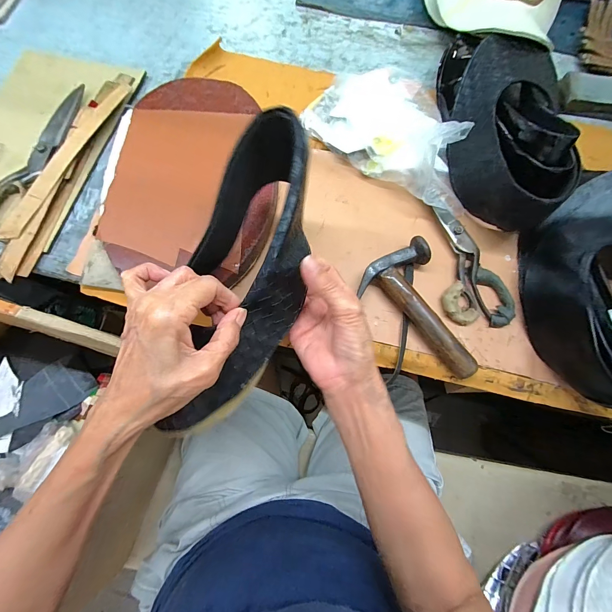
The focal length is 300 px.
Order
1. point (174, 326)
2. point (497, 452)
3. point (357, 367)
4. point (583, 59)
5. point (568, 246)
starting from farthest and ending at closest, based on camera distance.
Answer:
point (497, 452) > point (583, 59) > point (568, 246) > point (357, 367) > point (174, 326)

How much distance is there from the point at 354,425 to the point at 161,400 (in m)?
0.147

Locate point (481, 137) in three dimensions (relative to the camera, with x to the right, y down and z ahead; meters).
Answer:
(0.199, -0.192, 0.338)

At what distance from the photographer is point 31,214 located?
0.357 meters

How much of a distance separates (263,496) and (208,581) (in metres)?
0.136

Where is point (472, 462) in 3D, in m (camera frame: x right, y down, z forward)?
(0.291, 0.274, 0.520)

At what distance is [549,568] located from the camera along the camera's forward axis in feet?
1.313

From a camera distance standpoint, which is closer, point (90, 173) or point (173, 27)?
point (90, 173)

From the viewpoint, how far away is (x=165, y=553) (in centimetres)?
35.4

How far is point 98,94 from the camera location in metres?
0.408

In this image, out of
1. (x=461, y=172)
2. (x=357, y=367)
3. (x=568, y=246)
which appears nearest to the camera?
(x=357, y=367)

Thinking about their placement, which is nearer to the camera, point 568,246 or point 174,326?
point 174,326

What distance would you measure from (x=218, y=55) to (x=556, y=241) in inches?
20.29

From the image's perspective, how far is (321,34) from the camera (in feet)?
1.521

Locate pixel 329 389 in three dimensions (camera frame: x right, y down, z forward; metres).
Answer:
(0.019, 0.069, 0.246)

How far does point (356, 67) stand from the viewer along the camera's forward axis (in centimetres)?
44.7

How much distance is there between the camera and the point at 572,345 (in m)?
0.285

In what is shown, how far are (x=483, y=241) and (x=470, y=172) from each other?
83 millimetres

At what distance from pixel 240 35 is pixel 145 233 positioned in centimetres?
35.6

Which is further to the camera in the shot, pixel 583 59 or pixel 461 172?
pixel 583 59

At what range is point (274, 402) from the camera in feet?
1.632

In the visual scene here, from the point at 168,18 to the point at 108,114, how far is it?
0.738 feet

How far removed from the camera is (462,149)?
36.0 centimetres
